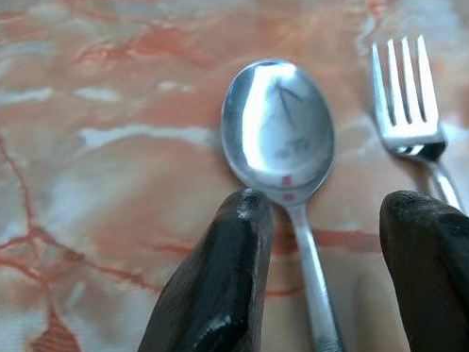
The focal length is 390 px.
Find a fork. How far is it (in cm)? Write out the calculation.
Location: (412, 136)
Endpoints: (380, 135), (438, 122)
Apparent size = sqrt((438 - 380)^2 + (135 - 122)^2) = 59 px
Real size: about 2.2 cm
Depth = focal length * real size / apparent size = 390 * 2.2 / 59 = 14.5 cm
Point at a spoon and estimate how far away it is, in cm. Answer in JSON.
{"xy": [276, 123], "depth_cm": 12.9}
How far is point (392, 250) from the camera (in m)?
0.104
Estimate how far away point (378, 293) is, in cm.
10.7
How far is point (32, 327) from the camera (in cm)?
11.1
